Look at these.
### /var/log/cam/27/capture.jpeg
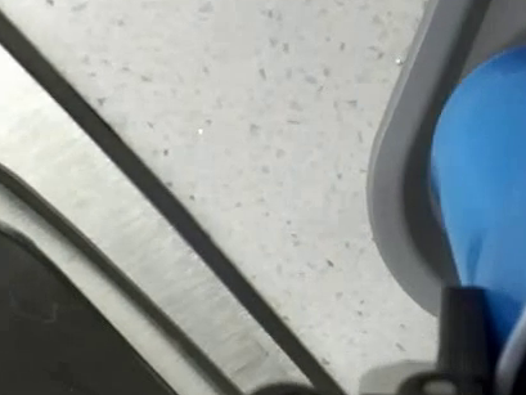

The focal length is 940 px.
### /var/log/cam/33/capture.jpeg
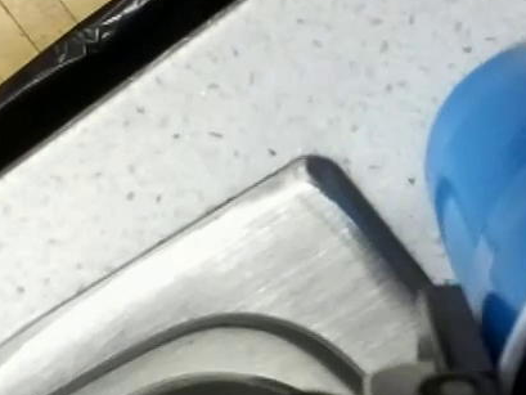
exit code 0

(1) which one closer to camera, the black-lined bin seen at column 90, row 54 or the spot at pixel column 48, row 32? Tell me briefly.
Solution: Looks like the black-lined bin seen at column 90, row 54.
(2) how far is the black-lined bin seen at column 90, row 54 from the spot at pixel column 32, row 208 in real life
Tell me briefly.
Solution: About 34.7 centimetres, straight-line.
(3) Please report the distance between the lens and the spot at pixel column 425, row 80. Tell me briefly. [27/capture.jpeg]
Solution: Somewhere near 28.4 centimetres.
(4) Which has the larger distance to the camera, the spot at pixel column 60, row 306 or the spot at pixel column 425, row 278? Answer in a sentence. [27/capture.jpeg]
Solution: The spot at pixel column 60, row 306 is farther.
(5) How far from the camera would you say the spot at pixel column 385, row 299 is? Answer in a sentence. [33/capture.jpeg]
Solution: The depth is 27.4 centimetres.
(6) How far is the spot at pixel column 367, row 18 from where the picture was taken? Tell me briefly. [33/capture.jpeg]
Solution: Maybe 25.5 centimetres.
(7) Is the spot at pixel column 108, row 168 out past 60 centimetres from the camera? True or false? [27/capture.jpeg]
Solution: False
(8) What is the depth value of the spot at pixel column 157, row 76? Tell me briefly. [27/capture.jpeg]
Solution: About 29.8 centimetres from the camera.
